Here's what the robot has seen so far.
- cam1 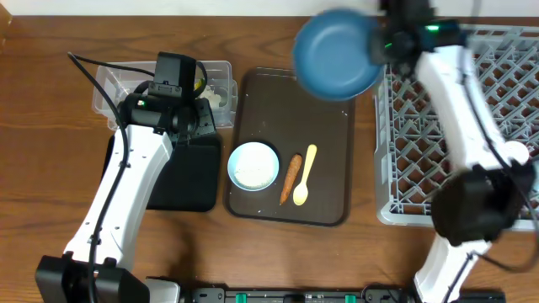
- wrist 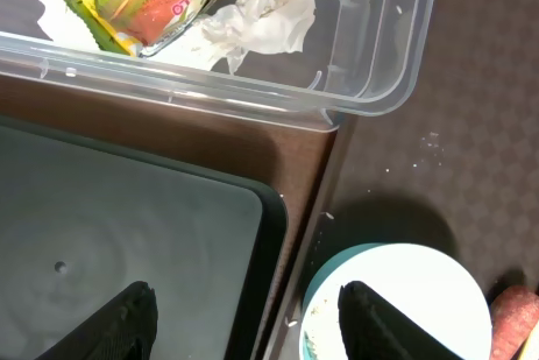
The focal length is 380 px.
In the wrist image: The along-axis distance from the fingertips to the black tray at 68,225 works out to 142 mm.
